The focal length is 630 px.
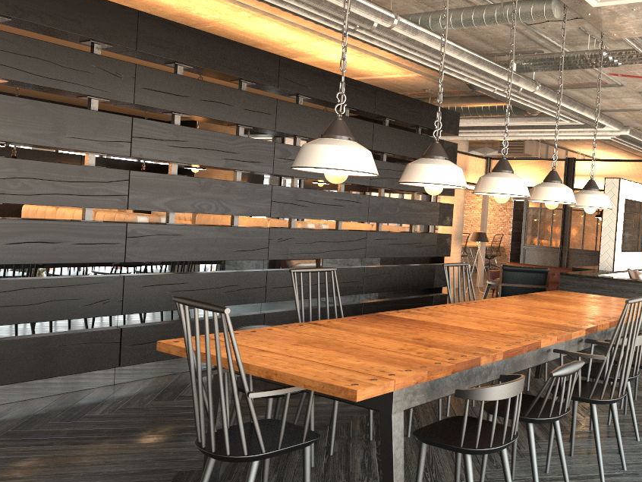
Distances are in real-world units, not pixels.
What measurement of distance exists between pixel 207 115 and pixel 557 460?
388 cm

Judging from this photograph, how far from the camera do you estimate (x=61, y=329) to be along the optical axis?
521 cm

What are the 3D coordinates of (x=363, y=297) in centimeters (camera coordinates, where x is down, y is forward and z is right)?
(62, 713, 44)

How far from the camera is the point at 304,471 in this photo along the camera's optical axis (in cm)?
274

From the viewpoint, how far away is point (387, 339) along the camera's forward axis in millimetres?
3115

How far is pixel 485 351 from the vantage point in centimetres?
286

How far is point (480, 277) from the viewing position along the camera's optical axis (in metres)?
13.0

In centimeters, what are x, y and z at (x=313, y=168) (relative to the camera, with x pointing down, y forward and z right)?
(-32, 300, -3)

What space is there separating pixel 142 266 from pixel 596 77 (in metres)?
4.77

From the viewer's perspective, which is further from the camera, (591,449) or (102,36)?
(102,36)

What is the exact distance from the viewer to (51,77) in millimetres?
4992

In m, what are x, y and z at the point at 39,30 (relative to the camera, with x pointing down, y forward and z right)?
(-1.40, 5.12, -1.77)

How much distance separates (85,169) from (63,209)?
1546 mm

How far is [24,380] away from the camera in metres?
5.04

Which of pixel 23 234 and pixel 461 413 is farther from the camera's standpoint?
pixel 23 234

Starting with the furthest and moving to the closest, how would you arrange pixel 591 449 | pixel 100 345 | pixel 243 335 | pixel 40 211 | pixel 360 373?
pixel 40 211 > pixel 100 345 > pixel 591 449 > pixel 243 335 > pixel 360 373

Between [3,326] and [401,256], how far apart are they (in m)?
3.72

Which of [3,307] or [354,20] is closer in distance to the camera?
[354,20]

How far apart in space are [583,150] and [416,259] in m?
7.14

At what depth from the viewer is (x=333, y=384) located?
91.0 inches

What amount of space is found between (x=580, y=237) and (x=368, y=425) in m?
9.56

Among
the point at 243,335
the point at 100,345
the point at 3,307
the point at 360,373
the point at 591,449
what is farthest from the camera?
the point at 100,345

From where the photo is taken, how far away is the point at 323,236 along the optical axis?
6.62 meters
